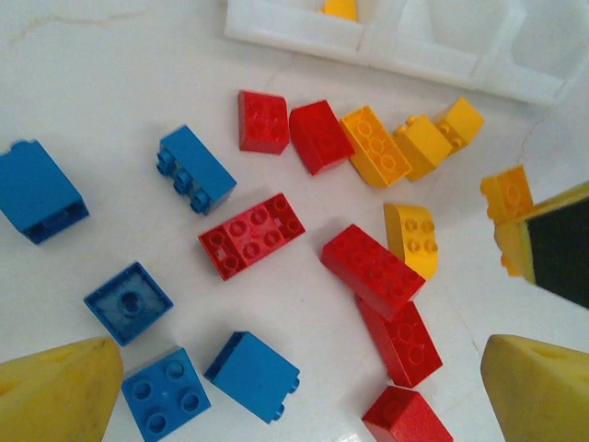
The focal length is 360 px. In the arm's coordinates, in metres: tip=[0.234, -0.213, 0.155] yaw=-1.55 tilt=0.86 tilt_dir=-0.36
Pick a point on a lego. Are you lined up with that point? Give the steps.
Lego: at (248, 370)
Spot straight below the gripper: (208, 350)
Gap right in the picture ≈ 0.017 m
Gap up in the picture ≈ -0.009 m
Picture right, in the arm's axes = (cos(yaw), sin(yaw)) = (cos(-1.55), sin(-1.55)) = (0.021, -1.000)
Picture up, in the arm's axes = (-sin(yaw), cos(yaw)) = (1.000, 0.021)
Move = gap right × picture right + gap up × picture up = 0.017 × (0.021, -1.000) + (-0.009) × (1.000, 0.021) = (-0.009, -0.017) m
Target = tip + move = (0.234, -0.213) + (-0.009, -0.017) = (0.225, -0.230) m
Length of the move = √((-0.009)² + (-0.017)²) = 0.019 m
Lined up (within 0.02 m)? 0.019 < 0.02, so yes
